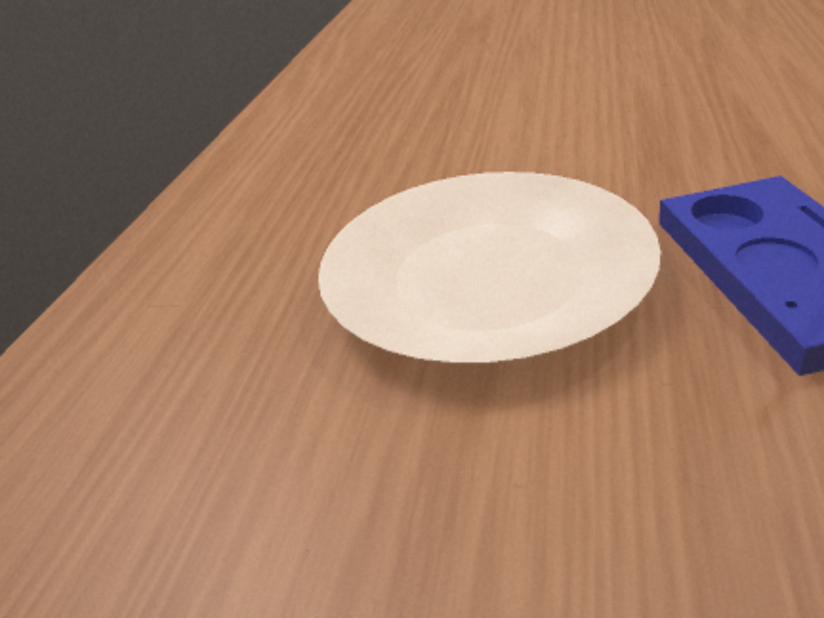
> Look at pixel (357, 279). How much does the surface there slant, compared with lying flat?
approx. 20 degrees
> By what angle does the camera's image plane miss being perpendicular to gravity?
approx. 53 degrees
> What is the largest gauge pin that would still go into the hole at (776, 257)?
approx. 34 millimeters
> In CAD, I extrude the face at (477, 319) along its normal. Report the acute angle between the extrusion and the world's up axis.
approx. 0 degrees
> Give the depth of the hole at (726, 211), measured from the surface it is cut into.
approx. 11 millimeters
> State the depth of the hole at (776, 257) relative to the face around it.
approx. 3 millimeters
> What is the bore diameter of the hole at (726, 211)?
approx. 34 millimeters
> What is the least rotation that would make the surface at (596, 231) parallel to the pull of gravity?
approx. 68 degrees
